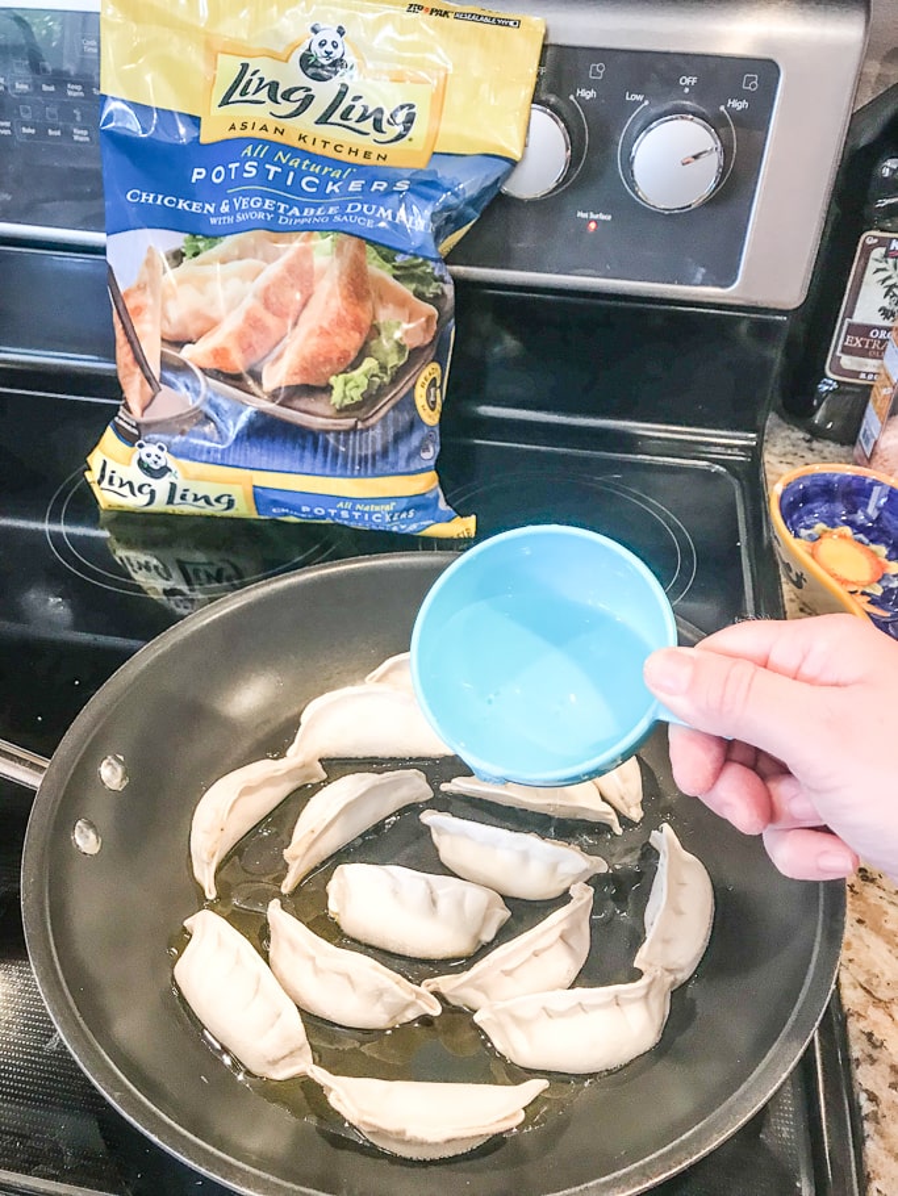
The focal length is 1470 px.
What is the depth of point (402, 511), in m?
0.61
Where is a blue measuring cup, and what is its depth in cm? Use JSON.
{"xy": [541, 653], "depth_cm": 50.0}
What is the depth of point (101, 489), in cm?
61.7
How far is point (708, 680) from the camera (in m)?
0.42
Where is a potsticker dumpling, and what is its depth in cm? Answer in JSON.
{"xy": [427, 1112], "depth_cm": 45.0}
